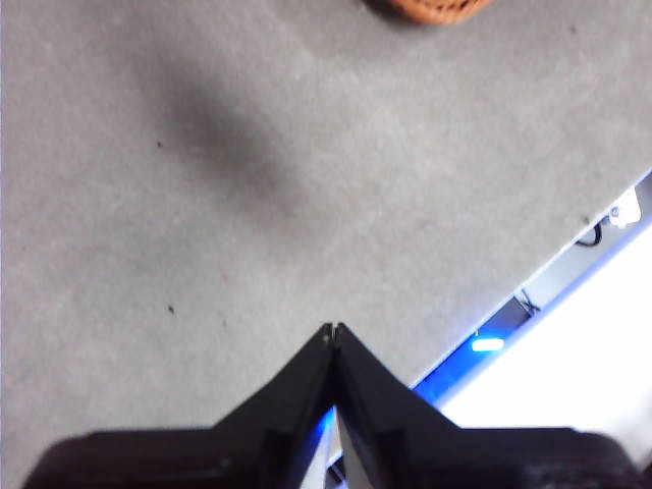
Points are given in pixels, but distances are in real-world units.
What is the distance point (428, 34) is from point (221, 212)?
21.9 cm

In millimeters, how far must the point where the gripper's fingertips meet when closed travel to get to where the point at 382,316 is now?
212

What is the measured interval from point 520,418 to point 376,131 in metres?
0.238

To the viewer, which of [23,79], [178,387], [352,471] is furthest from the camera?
[23,79]

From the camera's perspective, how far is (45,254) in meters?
0.328

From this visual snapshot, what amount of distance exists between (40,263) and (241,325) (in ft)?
0.483

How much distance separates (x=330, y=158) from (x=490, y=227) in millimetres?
134

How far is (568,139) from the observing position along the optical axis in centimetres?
37.1

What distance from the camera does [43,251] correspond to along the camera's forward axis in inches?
12.90

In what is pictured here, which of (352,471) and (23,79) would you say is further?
(23,79)

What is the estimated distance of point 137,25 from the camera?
35.6 cm

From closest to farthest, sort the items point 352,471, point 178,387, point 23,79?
point 352,471 < point 178,387 < point 23,79

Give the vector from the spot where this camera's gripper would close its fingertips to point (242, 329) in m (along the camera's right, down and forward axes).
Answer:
(-0.065, 0.034, 0.198)

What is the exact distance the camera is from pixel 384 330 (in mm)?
339

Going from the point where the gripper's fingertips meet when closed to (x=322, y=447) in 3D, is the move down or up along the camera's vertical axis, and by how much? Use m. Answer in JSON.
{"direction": "down", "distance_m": 0.021}

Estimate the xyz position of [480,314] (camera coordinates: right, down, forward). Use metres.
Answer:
(0.109, 0.052, 0.346)

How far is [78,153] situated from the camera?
33.9 cm

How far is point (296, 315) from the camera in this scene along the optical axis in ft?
1.101

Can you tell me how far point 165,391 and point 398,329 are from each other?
17.0cm

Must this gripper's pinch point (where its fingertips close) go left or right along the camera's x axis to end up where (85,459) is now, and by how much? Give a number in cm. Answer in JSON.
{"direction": "left", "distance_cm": 2.8}

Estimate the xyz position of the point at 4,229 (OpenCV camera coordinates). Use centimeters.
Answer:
(-23.2, -1.1, 32.8)

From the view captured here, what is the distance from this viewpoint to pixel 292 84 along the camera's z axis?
0.360 m

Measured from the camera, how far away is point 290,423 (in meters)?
0.080

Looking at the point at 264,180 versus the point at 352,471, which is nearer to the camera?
the point at 352,471

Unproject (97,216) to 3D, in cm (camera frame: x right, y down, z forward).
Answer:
(-17.0, -2.1, 33.4)

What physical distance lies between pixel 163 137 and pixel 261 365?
183 mm

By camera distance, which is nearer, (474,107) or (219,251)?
(219,251)
